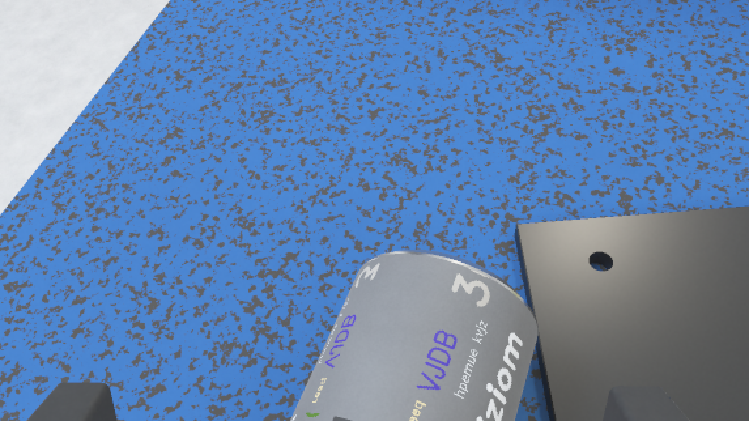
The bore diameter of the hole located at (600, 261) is 10 millimetres.
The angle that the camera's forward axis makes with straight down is 38°.
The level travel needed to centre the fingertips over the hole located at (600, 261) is 137 millimetres.
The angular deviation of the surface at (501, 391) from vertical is 34°.
